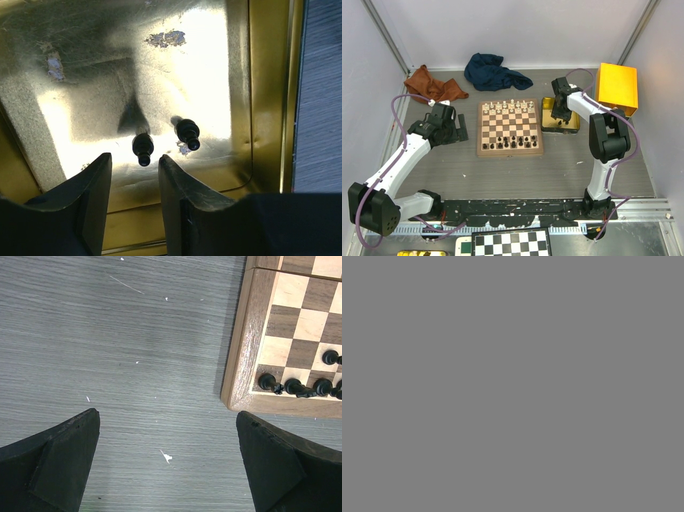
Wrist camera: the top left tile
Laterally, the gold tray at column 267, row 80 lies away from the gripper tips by 78 millimeters to the right.
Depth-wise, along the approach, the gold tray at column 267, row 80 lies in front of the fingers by 26 millimeters.
